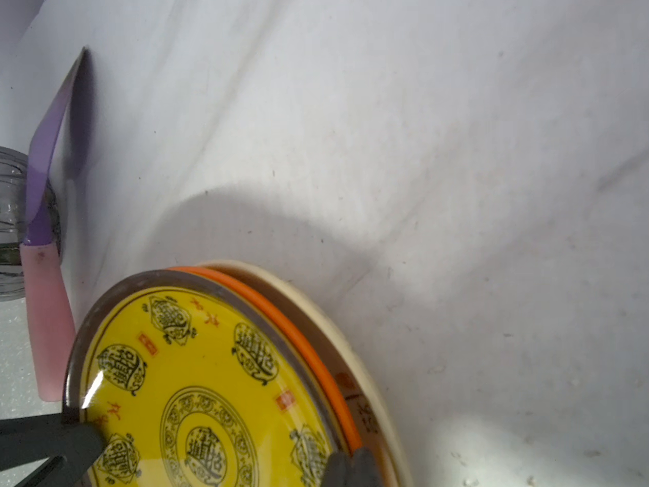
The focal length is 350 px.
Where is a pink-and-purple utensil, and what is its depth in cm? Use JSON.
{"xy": [45, 313], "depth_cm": 22.4}
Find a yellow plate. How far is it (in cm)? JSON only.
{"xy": [201, 441], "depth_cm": 14.4}
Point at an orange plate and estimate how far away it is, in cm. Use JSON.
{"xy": [313, 359], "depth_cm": 10.3}
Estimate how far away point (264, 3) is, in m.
0.13
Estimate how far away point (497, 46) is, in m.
0.09
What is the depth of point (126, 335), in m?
0.15
